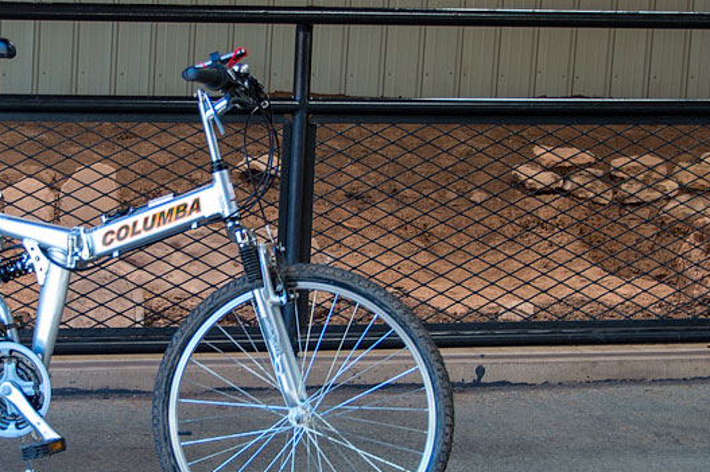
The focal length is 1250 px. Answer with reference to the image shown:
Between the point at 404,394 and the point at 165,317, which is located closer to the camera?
the point at 404,394

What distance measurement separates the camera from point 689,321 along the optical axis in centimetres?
420

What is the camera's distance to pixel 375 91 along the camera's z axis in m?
8.97

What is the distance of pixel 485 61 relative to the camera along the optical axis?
29.8 feet

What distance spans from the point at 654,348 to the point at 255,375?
4.66 feet

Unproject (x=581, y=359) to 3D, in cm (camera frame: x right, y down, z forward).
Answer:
(70, 38, 404)

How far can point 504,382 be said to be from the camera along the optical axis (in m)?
3.97

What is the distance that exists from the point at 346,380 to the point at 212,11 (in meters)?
1.11

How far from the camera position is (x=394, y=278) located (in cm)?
615

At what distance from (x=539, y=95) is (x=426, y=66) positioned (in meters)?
0.90

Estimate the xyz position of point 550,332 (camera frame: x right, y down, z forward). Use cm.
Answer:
(61, 30, 408)

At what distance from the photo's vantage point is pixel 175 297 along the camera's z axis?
5.56 metres

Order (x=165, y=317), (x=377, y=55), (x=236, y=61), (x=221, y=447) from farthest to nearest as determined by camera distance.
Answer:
1. (x=377, y=55)
2. (x=165, y=317)
3. (x=221, y=447)
4. (x=236, y=61)

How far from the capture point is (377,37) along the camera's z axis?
8.86 m

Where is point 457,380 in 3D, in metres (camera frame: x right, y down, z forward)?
(0.31, 0.44, 3.92)

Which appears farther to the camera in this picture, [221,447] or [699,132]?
[699,132]

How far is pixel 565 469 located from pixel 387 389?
0.73m

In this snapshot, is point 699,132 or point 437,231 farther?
point 699,132

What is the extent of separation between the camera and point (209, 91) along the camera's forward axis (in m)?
2.69

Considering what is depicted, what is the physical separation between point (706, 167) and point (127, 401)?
5220 millimetres

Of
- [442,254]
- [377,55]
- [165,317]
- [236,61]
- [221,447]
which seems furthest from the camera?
[377,55]

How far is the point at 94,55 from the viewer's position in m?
8.38

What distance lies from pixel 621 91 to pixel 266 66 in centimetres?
267
